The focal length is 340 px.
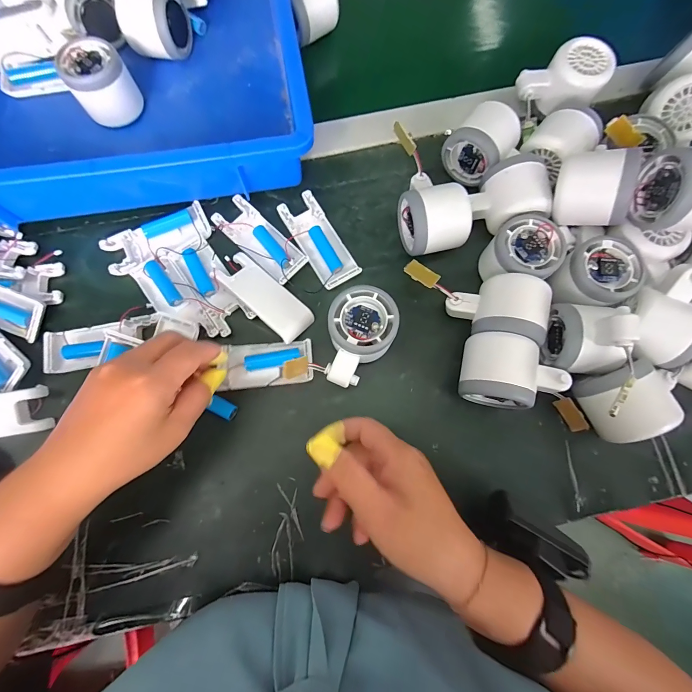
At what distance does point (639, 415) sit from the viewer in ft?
0.888

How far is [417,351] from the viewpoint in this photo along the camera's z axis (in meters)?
0.328

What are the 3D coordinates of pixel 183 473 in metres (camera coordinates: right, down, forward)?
(-0.146, 0.114, 0.305)

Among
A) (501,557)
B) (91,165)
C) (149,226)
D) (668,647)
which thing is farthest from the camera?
(668,647)

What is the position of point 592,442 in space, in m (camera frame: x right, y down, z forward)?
(0.221, 0.086, 0.305)

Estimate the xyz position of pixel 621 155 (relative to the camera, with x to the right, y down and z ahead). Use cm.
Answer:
(21.8, -15.1, 27.0)

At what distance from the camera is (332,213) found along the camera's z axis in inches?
14.10

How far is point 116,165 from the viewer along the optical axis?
0.936 ft

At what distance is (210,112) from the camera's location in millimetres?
377

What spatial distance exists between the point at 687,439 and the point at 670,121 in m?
0.301

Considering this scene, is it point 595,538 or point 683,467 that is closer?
point 683,467

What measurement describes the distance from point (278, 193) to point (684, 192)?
34.5 cm

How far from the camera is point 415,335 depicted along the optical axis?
0.330 m

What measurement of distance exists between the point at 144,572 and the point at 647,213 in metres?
0.514

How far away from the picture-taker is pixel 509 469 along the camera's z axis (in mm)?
297

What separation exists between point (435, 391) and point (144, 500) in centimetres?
27.8

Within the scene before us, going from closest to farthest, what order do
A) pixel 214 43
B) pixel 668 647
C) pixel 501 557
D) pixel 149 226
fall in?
pixel 501 557 < pixel 149 226 < pixel 214 43 < pixel 668 647

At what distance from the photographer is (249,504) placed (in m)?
0.298

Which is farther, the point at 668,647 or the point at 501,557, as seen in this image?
the point at 668,647

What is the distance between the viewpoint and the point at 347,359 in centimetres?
29.2

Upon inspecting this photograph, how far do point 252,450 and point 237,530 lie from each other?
0.218ft

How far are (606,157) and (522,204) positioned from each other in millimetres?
65

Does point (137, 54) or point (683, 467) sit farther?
point (137, 54)
